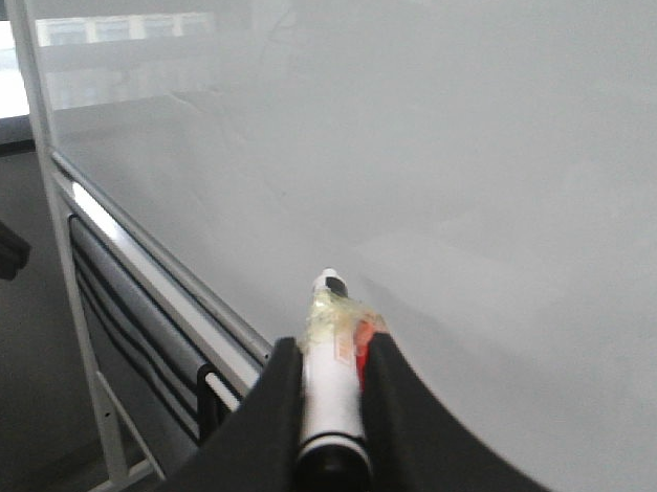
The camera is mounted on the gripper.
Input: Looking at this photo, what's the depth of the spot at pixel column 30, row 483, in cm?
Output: Around 116.2 centimetres.
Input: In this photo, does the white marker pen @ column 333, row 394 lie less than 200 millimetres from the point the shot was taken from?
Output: Yes.
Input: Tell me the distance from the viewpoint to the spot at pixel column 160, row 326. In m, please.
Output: Around 0.571 metres.
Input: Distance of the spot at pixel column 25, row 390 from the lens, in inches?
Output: Around 41.0 inches.
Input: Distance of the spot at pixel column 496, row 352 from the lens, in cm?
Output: Around 22.3 centimetres.
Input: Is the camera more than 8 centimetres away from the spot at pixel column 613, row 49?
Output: Yes.
